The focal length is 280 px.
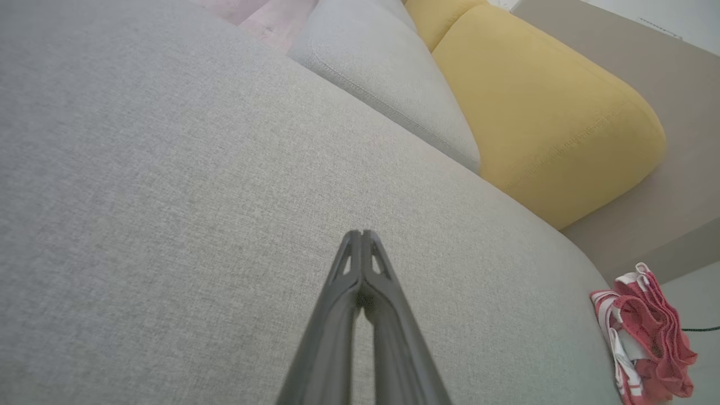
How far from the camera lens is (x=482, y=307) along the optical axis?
0.28 metres

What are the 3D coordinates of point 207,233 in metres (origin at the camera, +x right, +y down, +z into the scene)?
(-0.097, 0.012, 0.172)

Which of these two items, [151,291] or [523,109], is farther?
[523,109]

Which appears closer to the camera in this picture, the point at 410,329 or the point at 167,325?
the point at 410,329

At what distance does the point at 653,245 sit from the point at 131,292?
39.36 inches

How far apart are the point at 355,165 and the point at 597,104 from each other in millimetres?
663

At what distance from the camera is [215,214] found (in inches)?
7.14

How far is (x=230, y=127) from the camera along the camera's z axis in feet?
0.77

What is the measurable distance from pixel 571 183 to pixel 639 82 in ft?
1.60

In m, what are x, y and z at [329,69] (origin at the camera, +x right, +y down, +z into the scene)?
(-0.063, -0.298, 0.559)

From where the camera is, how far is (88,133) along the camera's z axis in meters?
0.17

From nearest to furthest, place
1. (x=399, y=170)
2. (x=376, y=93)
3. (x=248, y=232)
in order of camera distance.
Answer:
(x=248, y=232) < (x=399, y=170) < (x=376, y=93)

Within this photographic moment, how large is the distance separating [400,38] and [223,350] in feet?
3.63

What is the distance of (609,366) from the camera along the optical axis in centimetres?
36.0

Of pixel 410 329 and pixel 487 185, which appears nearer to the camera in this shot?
pixel 410 329

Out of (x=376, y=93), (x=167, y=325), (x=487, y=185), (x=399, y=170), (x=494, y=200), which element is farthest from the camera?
(x=376, y=93)

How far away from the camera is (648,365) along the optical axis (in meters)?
0.34

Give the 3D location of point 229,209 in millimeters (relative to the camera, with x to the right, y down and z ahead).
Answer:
(-91, -3, 189)

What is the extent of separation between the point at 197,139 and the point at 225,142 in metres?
0.02

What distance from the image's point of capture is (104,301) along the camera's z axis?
130 mm

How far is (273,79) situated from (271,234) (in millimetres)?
220

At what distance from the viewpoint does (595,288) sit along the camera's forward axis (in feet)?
1.68

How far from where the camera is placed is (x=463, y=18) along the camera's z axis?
1.32 m
